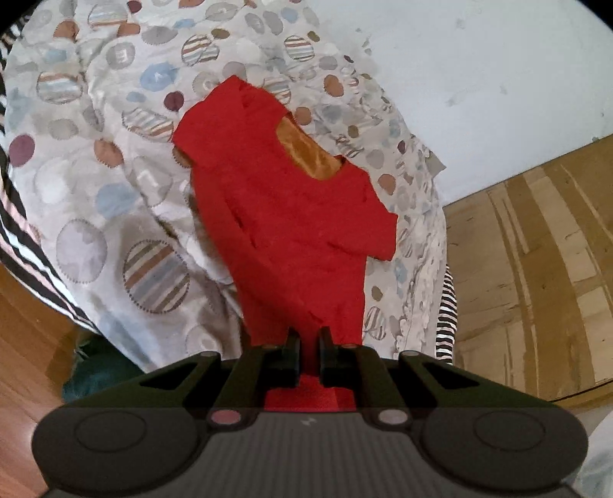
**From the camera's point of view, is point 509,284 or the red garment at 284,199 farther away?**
point 509,284

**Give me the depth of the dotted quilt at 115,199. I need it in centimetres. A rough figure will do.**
27 cm

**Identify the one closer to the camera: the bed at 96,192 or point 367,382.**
point 367,382

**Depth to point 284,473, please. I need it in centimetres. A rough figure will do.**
4 cm

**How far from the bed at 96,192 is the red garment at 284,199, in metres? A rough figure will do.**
0.27 m

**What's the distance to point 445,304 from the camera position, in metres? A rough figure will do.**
0.97 m

